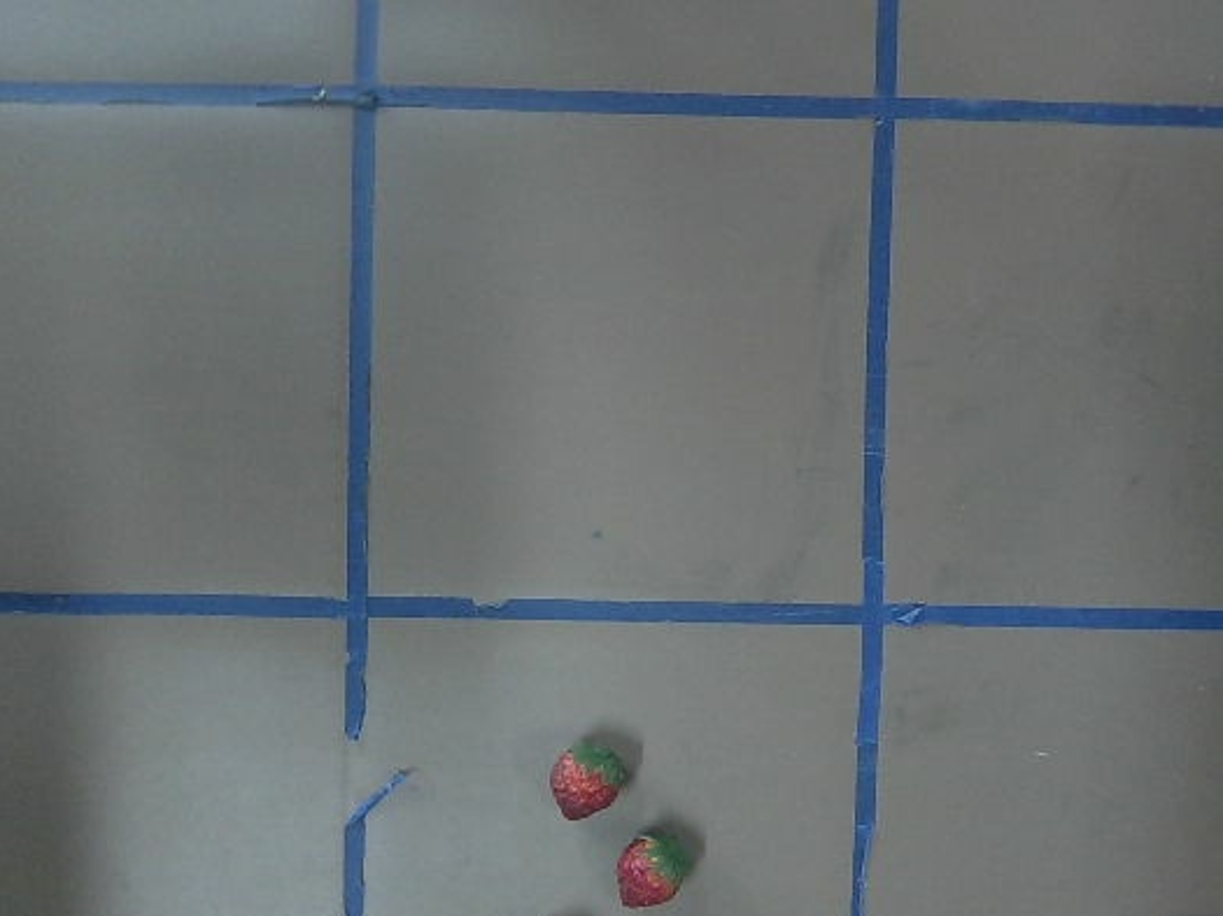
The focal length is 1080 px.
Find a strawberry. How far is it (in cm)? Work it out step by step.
Position in the image: (588, 774)
Edges: (554, 793), (621, 760)
Size in pixels = √((621 − 554)² + (793 − 760)²) = 75 px
Actual size ≈ 3.3 cm
Depth = focal length × actual size ÷ size in pixels = 1080 × 3.3 ÷ 75 = 47.5 cm
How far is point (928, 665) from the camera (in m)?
0.512
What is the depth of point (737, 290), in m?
0.501
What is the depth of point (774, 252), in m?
0.500
